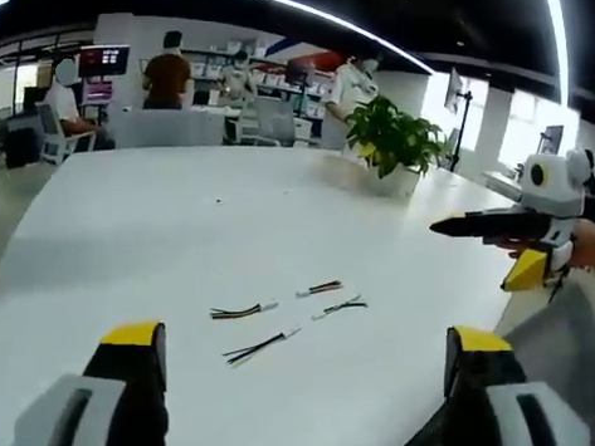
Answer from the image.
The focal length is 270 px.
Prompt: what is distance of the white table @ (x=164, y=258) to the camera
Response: Roughly 39.2 cm.

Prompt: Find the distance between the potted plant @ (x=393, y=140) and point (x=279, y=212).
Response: Roughly 44.3 cm.

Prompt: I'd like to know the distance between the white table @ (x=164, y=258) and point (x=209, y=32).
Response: Roughly 559.4 cm.

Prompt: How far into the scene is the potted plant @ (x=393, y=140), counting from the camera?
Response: Roughly 77.5 cm.

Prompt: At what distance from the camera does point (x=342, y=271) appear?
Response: Roughly 45.1 cm.

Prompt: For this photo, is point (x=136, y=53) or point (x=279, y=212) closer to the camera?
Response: Point (x=279, y=212).

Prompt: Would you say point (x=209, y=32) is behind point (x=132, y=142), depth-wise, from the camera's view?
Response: Yes.

